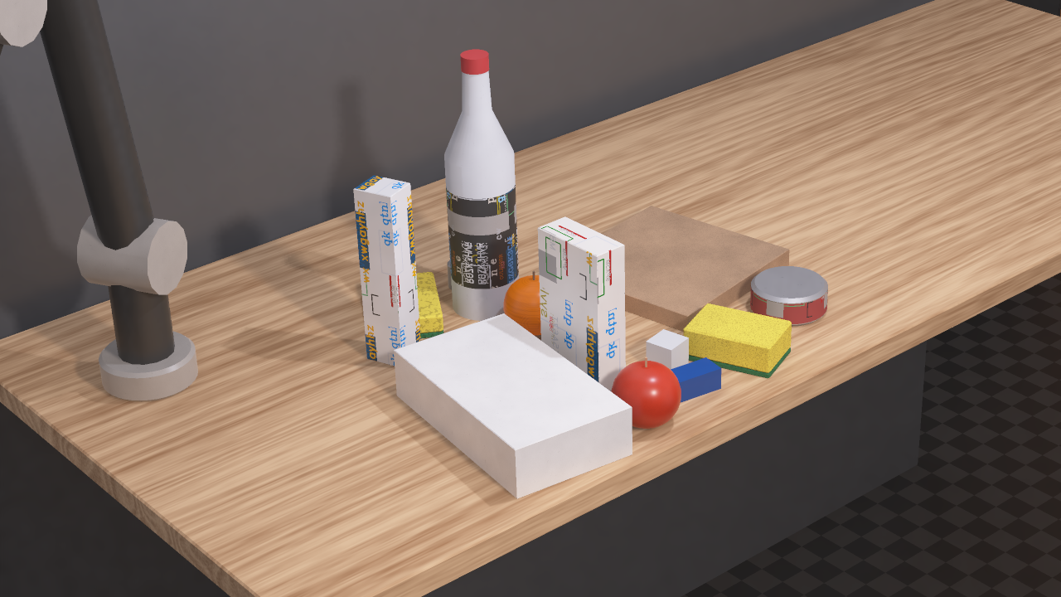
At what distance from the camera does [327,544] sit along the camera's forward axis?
5.946ft

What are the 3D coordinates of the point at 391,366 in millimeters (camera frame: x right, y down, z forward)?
(-149, 73, 2098)

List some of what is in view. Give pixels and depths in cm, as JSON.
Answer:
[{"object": "box", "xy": [387, 266], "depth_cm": 204.1}]

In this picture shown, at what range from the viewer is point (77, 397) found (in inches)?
81.17

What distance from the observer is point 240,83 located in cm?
231.1

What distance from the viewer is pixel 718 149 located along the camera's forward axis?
2.575m

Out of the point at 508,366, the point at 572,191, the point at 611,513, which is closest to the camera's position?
the point at 508,366

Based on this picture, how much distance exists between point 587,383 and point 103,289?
66.0 cm

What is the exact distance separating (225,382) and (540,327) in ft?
1.123

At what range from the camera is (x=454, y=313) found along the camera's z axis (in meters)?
2.201

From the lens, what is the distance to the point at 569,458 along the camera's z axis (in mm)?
1884

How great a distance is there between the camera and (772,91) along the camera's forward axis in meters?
2.746

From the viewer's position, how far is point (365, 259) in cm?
205.3

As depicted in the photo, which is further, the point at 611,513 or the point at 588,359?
the point at 611,513

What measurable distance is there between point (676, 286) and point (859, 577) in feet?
4.051

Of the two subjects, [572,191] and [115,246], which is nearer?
[115,246]

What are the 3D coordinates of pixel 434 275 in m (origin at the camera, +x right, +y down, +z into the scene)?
(-0.112, -0.027, 2.282)

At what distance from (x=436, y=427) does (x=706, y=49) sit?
102.4 cm
